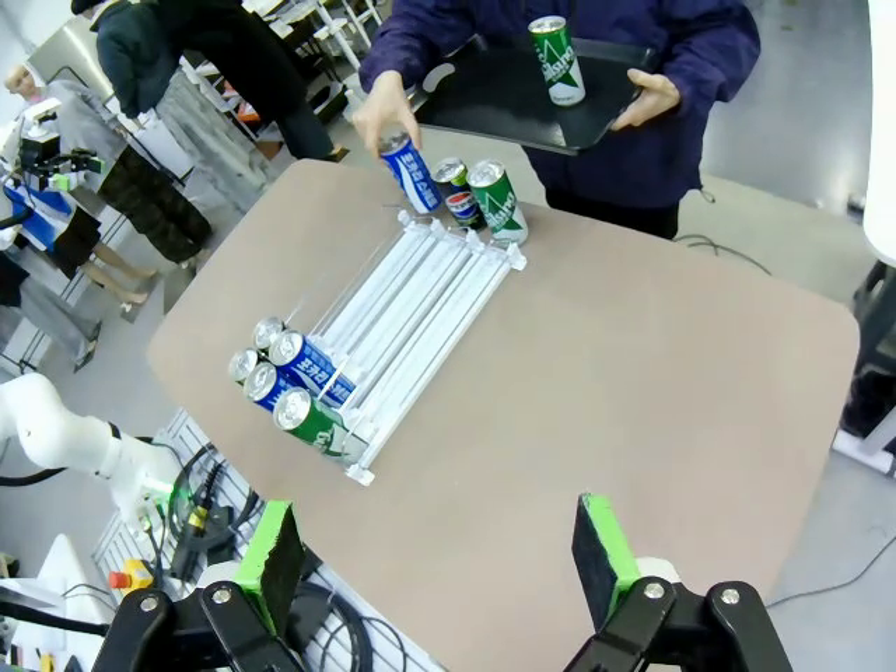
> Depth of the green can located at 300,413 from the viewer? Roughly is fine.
55 cm
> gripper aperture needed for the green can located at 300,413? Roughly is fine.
5 cm
